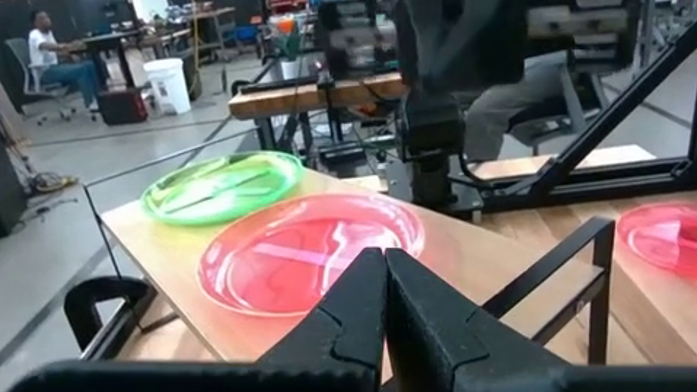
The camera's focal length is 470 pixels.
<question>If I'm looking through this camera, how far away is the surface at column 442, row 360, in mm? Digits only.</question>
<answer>62</answer>
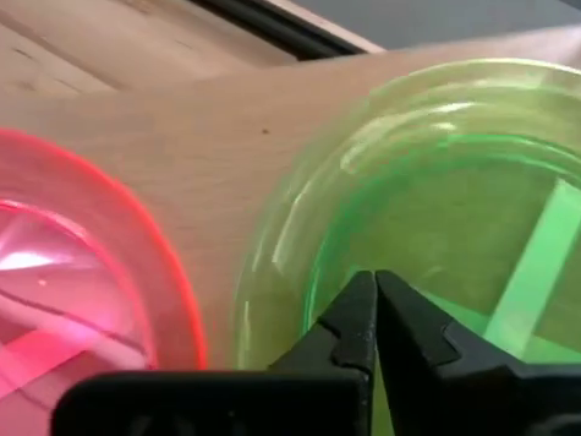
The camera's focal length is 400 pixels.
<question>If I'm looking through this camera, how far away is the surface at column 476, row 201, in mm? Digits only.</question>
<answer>121</answer>
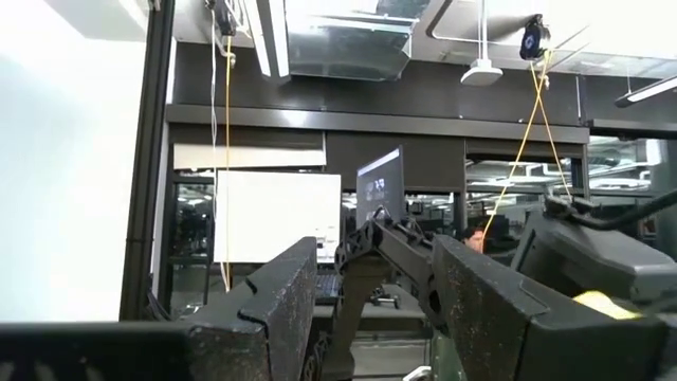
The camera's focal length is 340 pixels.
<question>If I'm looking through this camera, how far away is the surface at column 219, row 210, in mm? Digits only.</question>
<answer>3440</answer>
